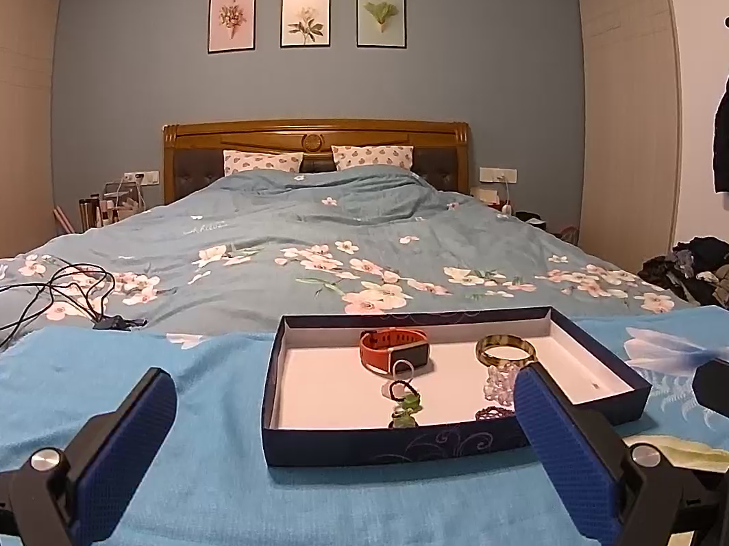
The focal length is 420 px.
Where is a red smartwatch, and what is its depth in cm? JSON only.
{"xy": [382, 357], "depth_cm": 36.3}
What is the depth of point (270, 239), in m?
1.03
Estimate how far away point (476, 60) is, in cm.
231.3
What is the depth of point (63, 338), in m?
0.39
